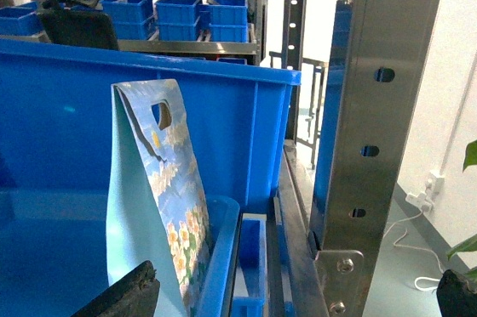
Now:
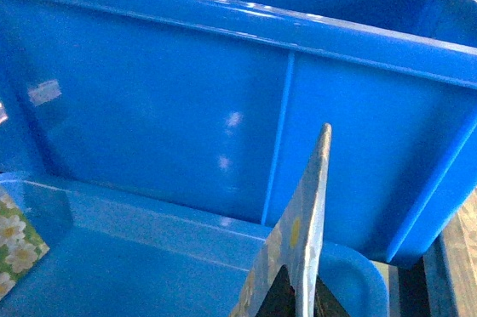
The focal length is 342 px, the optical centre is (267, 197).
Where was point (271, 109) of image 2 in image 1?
hidden
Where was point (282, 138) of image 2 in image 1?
hidden
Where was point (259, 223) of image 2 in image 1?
hidden
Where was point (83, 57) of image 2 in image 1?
[38, 87]
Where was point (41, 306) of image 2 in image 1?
out of view
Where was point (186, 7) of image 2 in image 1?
[102, 52]
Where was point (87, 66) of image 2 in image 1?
[40, 93]
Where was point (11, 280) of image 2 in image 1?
out of view
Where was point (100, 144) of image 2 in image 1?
[43, 148]
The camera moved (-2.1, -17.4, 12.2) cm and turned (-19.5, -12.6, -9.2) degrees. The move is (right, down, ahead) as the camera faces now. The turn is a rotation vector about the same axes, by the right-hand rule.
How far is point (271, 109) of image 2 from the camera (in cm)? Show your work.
Same point in image 1: hidden, so can't triangulate
Depth ≈ 19.6 cm
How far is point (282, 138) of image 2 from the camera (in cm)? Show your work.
Same point in image 1: hidden, so can't triangulate
Depth ≈ 20.9 cm
